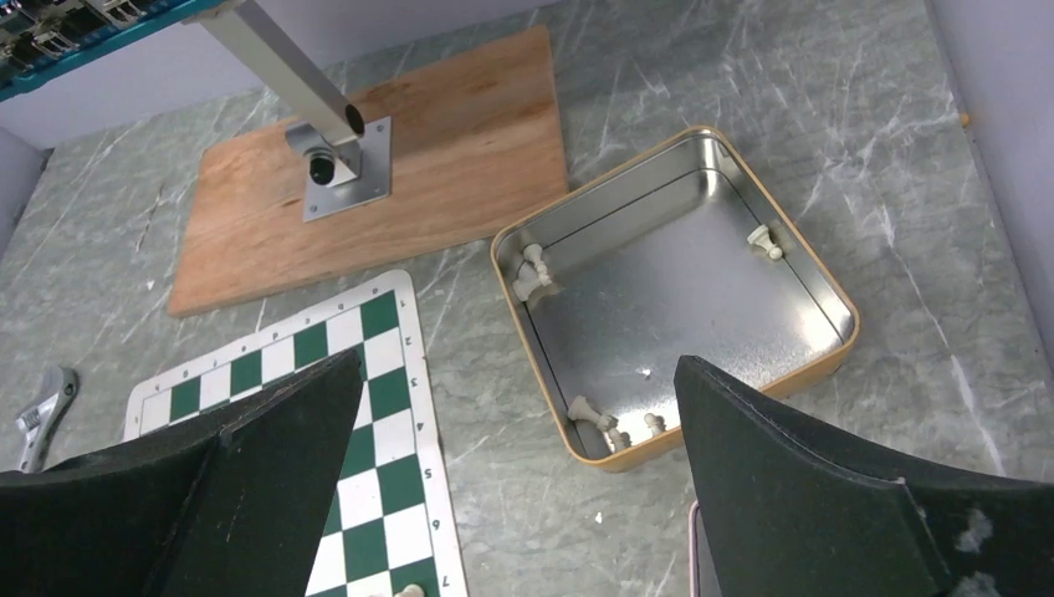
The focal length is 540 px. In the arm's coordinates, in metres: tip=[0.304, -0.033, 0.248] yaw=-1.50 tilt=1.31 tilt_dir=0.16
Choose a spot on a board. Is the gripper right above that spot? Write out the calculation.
Board: at (389, 547)
Going straight down, the gripper lands at: (652, 467)
Offset right in the picture ≈ -0.194 m
Offset up in the picture ≈ -0.049 m
Picture right, in the arm's axes = (cos(yaw), sin(yaw)) = (cos(-1.50), sin(-1.50)) = (0.071, -0.997)
Picture up, in the arm's axes = (-sin(yaw), cos(yaw)) = (0.997, 0.071)
Move = offset right × picture right + offset up × picture up = -0.194 × (0.071, -0.997) + (-0.049) × (0.997, 0.071) = (-0.063, 0.190) m
Goal = tip + move = (0.304, -0.033) + (-0.063, 0.190) = (0.241, 0.157) m
Length of the move = √((-0.063)² + 0.190²) = 0.200 m
Lined up (within 0.02 m)? 0.200 ≥ 0.02, so no
